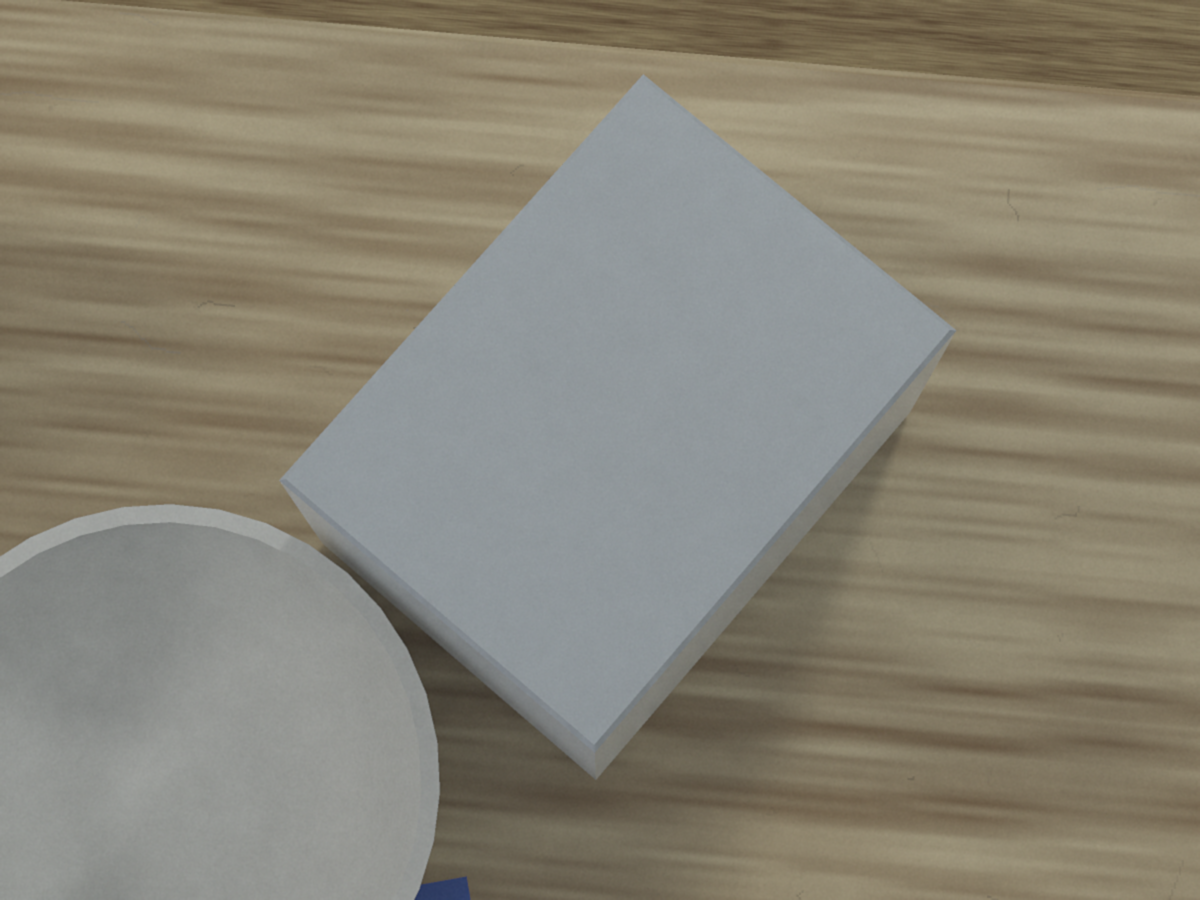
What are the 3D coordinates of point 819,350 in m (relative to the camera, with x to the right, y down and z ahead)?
(0.034, -0.015, 0.404)

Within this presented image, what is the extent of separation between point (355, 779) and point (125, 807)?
40 millimetres

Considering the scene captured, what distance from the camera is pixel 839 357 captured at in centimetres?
40.4

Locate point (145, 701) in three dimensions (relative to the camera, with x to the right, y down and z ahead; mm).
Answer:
(-79, 44, 455)

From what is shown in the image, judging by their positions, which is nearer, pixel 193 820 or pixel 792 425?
pixel 792 425

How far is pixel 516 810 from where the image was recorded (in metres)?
0.46

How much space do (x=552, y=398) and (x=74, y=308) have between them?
0.372ft

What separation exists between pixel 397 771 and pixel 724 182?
11.4 centimetres

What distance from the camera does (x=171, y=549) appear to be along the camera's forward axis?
17.44 inches

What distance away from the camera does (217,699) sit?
45.5 cm

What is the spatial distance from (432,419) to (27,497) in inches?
3.94

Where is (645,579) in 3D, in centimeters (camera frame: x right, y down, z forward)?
(0.7, 2.0, 39.8)

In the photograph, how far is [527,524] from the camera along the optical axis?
1.310 ft

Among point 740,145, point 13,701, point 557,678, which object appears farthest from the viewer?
point 740,145

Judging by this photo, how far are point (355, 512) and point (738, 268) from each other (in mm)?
70

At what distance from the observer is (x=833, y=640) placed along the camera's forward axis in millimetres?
461

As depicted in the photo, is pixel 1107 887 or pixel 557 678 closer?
pixel 557 678

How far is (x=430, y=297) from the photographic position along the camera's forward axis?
473 mm

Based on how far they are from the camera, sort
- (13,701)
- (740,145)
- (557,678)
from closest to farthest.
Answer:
(557,678) → (13,701) → (740,145)

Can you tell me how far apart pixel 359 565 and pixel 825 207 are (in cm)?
11.1

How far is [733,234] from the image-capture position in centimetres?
40.8

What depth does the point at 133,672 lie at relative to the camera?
1.494 feet

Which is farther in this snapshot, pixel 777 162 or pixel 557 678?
pixel 777 162
